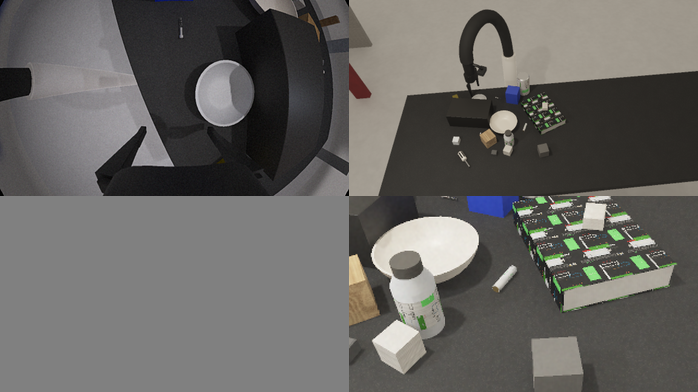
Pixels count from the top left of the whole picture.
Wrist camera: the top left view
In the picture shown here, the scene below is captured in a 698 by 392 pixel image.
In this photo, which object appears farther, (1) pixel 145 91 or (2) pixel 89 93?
(2) pixel 89 93

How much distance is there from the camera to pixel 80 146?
1168 mm

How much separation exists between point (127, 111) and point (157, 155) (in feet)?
1.807

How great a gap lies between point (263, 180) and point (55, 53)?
2135 millimetres

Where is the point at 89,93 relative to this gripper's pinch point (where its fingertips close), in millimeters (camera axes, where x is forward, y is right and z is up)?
(933, -904, 90)

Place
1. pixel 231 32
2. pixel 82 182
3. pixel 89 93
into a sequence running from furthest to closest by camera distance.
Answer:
pixel 82 182 → pixel 89 93 → pixel 231 32

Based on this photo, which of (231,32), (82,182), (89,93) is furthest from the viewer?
(82,182)

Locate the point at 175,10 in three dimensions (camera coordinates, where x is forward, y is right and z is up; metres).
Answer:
(0.145, 0.000, 0.127)

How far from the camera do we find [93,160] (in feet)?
3.919

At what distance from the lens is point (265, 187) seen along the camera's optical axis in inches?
7.83

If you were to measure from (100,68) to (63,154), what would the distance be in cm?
152.7

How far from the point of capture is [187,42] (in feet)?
0.501

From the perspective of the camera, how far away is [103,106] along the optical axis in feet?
3.630

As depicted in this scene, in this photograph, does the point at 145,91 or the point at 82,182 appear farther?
the point at 82,182

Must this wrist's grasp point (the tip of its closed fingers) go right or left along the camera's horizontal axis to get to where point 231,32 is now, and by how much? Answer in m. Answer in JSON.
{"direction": "right", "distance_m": 0.081}

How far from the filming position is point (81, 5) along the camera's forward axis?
3.031 feet

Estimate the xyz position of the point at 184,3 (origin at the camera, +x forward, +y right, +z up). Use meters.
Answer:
(0.144, 0.015, 0.141)

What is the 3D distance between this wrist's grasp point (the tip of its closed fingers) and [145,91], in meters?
0.066

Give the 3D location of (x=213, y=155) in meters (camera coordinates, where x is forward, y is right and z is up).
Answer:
(0.176, 0.063, -0.093)

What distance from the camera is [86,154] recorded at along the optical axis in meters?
1.183

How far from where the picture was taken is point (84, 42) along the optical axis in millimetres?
1006

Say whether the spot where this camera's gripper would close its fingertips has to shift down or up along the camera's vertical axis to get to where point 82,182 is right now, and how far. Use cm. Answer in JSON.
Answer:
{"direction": "down", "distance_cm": 135.9}

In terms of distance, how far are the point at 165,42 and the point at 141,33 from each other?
1.44 inches

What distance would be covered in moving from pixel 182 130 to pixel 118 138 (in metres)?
1.214

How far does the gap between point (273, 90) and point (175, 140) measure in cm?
14.5

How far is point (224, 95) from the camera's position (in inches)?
6.26

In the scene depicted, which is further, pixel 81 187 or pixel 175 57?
pixel 81 187
